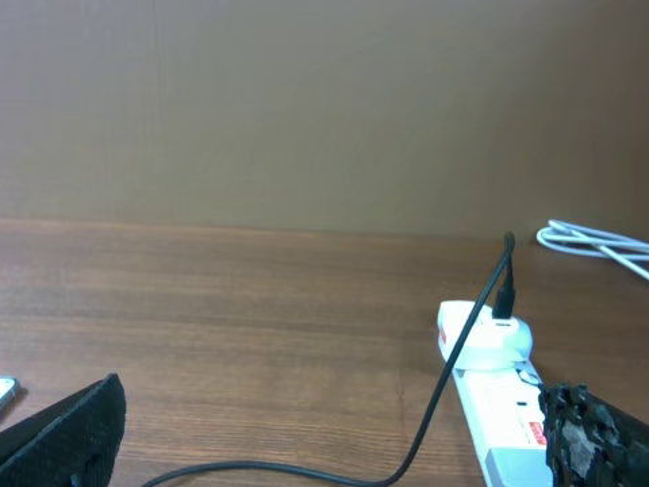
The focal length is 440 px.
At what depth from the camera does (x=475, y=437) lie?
31.5 centimetres

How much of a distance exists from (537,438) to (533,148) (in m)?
0.430

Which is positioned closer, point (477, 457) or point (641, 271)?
point (477, 457)

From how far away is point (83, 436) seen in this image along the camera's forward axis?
0.265ft

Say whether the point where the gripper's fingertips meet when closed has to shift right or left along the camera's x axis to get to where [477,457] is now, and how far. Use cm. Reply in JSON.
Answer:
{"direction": "right", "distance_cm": 10.5}

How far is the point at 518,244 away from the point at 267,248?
367 millimetres

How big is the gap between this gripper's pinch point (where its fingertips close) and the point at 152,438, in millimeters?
267

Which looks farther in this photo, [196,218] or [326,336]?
[196,218]

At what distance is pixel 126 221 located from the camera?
651 millimetres

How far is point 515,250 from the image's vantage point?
61.9 centimetres

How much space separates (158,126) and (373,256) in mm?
336

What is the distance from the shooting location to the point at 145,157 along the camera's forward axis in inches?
24.01

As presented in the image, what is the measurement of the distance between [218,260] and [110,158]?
0.726 ft

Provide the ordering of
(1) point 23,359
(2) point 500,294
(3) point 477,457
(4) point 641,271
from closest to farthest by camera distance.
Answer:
(3) point 477,457, (2) point 500,294, (1) point 23,359, (4) point 641,271

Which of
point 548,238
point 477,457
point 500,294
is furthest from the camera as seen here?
point 548,238

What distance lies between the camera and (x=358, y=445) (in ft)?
1.015

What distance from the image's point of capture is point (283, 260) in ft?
1.844

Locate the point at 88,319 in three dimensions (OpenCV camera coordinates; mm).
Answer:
(-231, 75, 433)

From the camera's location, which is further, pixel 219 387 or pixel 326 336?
pixel 326 336

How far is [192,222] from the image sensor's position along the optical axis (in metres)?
0.650

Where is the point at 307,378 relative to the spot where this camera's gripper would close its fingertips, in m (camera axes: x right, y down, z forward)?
(-0.016, 0.079, 0.275)

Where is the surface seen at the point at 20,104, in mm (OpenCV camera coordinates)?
(-400, -183, 583)

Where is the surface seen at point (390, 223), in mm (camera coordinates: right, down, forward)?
(97, -29, 647)

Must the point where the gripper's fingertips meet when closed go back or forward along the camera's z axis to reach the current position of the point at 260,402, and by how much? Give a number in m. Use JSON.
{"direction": "forward", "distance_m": 0.249}

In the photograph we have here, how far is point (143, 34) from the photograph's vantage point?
0.545m

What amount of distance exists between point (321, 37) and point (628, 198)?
493mm

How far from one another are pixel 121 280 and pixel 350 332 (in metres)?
0.270
